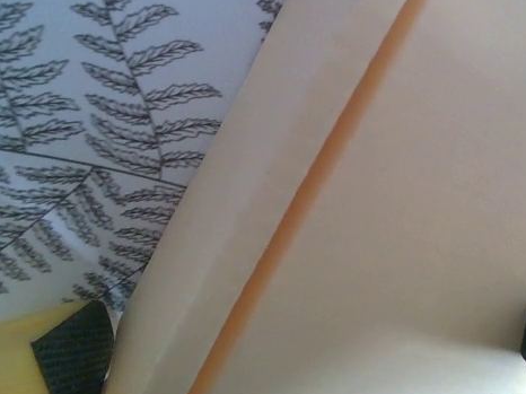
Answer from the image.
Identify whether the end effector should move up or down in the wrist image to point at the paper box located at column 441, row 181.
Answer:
up
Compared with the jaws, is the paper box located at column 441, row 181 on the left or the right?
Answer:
right
